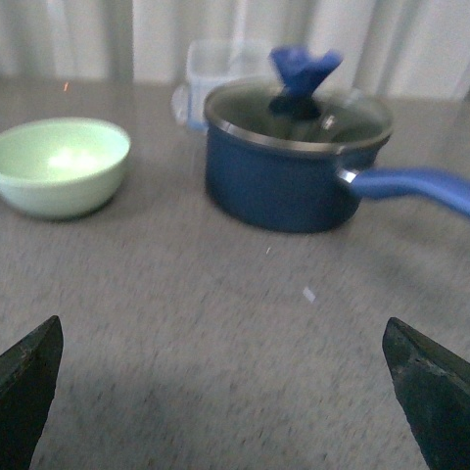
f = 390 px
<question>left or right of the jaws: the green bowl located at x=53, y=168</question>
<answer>left</answer>
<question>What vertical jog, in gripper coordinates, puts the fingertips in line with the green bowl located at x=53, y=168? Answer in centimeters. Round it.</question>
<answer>down by 7</answer>
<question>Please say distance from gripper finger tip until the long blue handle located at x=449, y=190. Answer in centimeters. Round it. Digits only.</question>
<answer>22</answer>
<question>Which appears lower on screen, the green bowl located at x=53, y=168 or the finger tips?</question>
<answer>the finger tips</answer>
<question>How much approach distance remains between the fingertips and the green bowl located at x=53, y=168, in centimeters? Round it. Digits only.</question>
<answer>32</answer>
